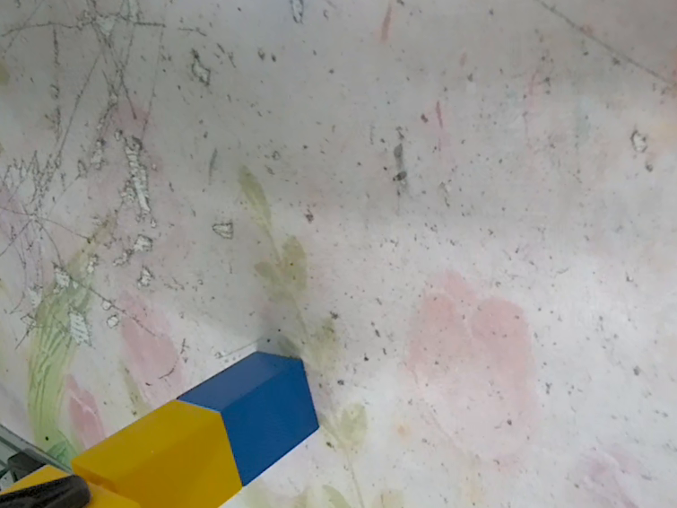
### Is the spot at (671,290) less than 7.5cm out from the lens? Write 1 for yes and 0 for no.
0

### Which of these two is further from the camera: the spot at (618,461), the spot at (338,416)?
the spot at (338,416)

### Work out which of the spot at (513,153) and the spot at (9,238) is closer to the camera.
the spot at (513,153)

